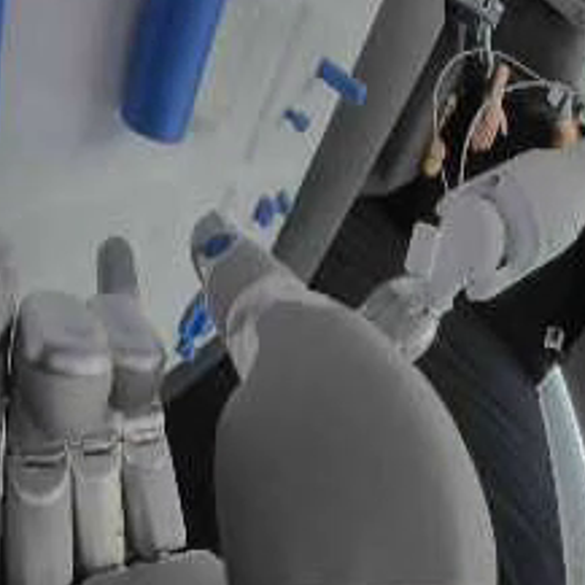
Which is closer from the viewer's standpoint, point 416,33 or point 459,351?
point 416,33

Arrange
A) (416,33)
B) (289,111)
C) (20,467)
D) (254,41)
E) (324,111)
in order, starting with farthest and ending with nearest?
(416,33) → (324,111) → (289,111) → (254,41) → (20,467)

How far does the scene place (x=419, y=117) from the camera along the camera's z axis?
142.9 cm

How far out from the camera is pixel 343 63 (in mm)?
342

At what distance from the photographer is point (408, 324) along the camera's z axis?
1.551ft

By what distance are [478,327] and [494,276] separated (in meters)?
2.400

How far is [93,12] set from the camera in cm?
11.4

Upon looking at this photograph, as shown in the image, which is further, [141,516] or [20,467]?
[141,516]

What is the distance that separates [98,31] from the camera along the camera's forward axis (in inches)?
4.76

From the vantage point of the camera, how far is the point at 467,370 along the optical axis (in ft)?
6.781

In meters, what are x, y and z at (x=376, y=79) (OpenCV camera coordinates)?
(0.124, -0.232, 0.478)

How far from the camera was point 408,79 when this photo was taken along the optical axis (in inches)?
25.11

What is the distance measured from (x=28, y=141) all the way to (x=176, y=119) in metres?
0.063

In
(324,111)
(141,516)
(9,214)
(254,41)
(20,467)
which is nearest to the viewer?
(20,467)

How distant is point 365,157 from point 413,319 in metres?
0.302

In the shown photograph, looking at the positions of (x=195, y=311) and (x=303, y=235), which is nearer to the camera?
(x=195, y=311)

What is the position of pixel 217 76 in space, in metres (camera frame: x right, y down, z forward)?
(-0.039, -0.103, 0.199)

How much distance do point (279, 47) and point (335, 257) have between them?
5.492ft

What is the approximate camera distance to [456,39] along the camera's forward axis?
1.304 metres

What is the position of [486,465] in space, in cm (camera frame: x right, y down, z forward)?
(99.4, 63.0, 162.7)

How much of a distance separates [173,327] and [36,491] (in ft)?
0.908

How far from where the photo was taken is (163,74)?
0.436ft
